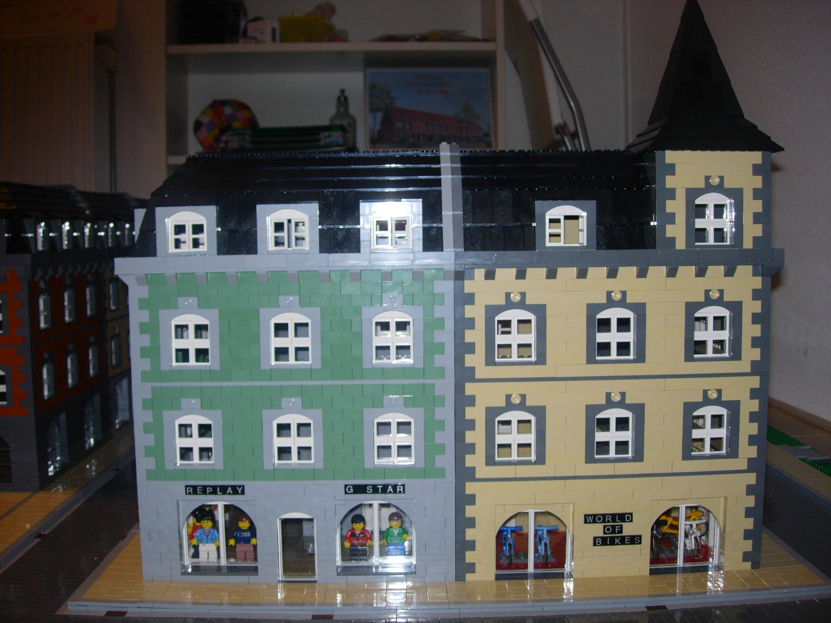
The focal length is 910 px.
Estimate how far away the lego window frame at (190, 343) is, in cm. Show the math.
Opposite edges: (191, 314), (191, 365)
True size ≈ 4.1 cm
Size in pixels = 365 - 314 = 51 px
Depth = focal length × true size / size in pixels = 910 × 4.1 / 51 = 73.2 cm
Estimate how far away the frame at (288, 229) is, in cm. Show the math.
Opposite edges: (288, 209), (288, 249)
True size ≈ 3.2 cm
Size in pixels = 249 - 209 = 40 px
Depth = focal length × true size / size in pixels = 910 × 3.2 / 40 = 72.8 cm
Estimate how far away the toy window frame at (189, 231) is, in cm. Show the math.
Opposite edges: (187, 211), (187, 252)
True size ≈ 3.2 cm
Size in pixels = 252 - 211 = 41 px
Depth = focal length × true size / size in pixels = 910 × 3.2 / 41 = 71.0 cm
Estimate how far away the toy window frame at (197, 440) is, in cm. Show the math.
Opposite edges: (193, 414), (193, 464)
True size ≈ 4.0 cm
Size in pixels = 464 - 414 = 50 px
Depth = focal length × true size / size in pixels = 910 × 4.0 / 50 = 72.8 cm
